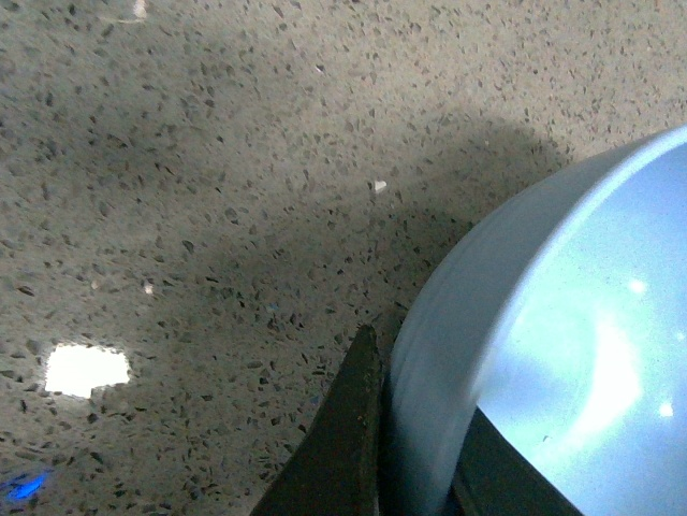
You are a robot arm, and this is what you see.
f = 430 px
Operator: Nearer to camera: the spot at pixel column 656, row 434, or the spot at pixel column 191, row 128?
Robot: The spot at pixel column 191, row 128
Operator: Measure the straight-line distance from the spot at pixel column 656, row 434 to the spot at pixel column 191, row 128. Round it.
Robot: About 7 inches
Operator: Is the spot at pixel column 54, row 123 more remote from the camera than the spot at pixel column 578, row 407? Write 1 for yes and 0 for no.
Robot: 0
